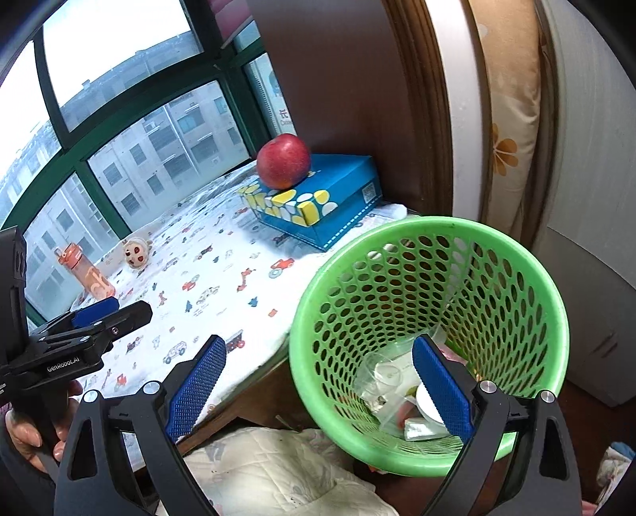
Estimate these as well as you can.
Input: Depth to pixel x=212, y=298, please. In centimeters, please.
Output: 38.4 centimeters
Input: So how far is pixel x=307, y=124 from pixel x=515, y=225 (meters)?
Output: 0.651 meters
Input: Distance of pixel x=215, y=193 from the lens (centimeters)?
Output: 76.1 centimeters
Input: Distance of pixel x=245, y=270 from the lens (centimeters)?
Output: 40.8 centimeters
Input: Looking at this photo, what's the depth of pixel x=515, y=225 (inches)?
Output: 21.7 inches
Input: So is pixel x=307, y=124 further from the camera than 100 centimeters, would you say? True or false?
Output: false
